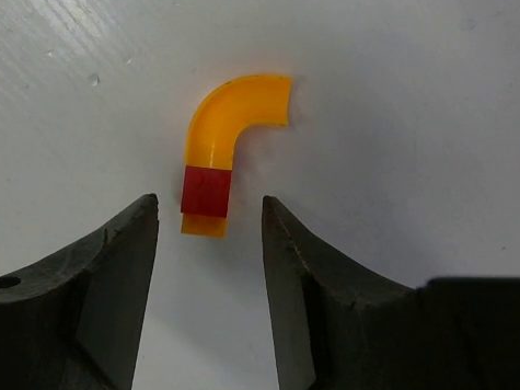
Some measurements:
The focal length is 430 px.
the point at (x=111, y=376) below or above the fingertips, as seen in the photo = Below
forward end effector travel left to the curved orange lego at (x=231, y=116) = 1.7cm
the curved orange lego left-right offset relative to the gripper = Right: 0.8cm
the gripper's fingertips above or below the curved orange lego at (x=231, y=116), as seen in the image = Below
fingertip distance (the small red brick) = 0.7cm
